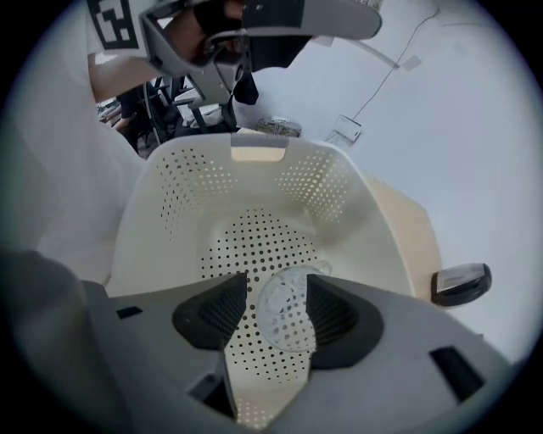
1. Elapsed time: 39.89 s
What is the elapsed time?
39.89 s
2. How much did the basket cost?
I can't tell the basket's price from the photo.
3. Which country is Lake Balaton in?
Hungary
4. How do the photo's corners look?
Dark and vignetted
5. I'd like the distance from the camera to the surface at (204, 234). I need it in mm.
222
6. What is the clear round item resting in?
It is resting in a white plastic basket with holes.
